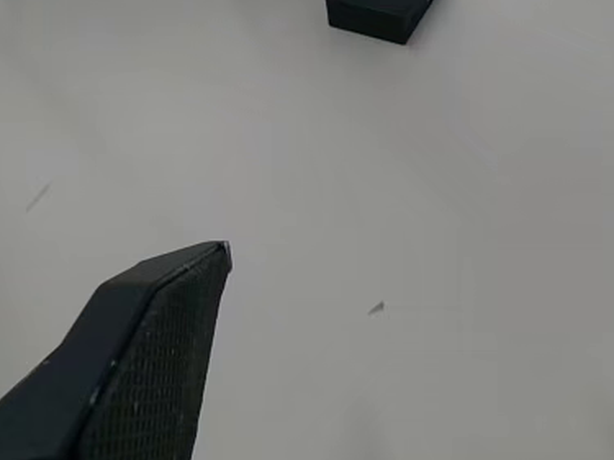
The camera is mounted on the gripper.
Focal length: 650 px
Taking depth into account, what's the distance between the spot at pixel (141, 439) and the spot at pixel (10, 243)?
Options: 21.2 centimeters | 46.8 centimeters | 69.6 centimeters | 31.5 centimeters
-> 21.2 centimeters
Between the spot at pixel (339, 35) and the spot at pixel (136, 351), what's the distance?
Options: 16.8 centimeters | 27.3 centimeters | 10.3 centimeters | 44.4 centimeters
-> 27.3 centimeters
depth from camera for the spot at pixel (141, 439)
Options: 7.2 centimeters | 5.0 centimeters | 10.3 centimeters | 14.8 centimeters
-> 7.2 centimeters
